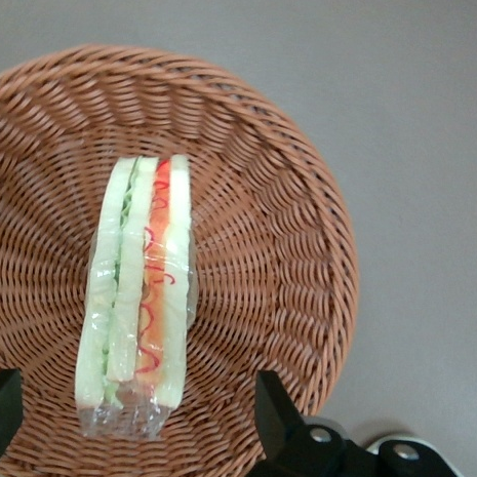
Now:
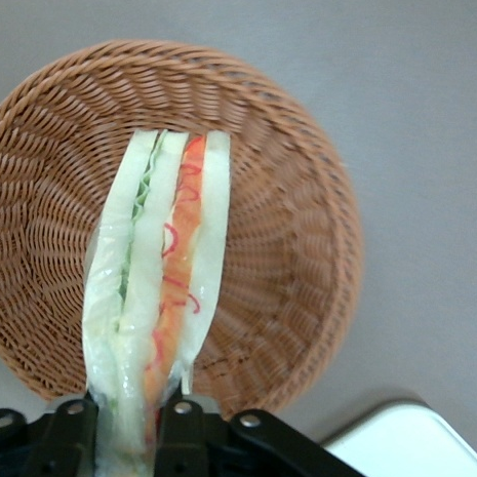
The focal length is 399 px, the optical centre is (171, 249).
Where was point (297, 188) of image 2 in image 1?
[285, 210]
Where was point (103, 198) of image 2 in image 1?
[68, 224]
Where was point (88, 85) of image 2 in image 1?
[56, 95]
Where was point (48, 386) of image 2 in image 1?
hidden
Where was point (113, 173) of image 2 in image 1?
[81, 196]
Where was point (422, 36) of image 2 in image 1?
[392, 63]
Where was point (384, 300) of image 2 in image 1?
[368, 326]
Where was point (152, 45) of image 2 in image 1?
[131, 52]
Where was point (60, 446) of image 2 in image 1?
on the gripper
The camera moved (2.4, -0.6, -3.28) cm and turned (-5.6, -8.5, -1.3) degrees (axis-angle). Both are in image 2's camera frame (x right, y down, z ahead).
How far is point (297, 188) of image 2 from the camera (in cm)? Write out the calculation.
Match in image 1: (285, 210)
Lens distortion: small
Without the rotation = (285, 210) rotated by (5.6, 8.5, 1.3) degrees = (356, 170)
Shift in x = 356 − 297 = 59 px
Pixels from centre = 356 − 171 = 185 px
Depth = (focal length × move right − pixels from centre × move ahead) ÷ shift = (399 × 2.4 − 185 × (-3.28)) ÷ 59 = (957.6 − (-606.8)) ÷ 59 = 1564.4 ÷ 59 = 26.5 cm
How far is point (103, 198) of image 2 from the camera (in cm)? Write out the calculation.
Match in image 1: (68, 224)
Lens distortion: small
Without the rotation = (68, 224) rotated by (5.6, 8.5, 1.3) degrees = (130, 184)
Shift in x = 130 − 103 = 27 px
Pixels from centre = 130 − 171 = -41 px
Depth = (focal length × move right − pixels from centre × move ahead) ÷ shift = (399 × 2.4 − (-41) × (-3.28)) ÷ 27 = (957.6 − 134.48) ÷ 27 = 823.12 ÷ 27 = 30.5 cm
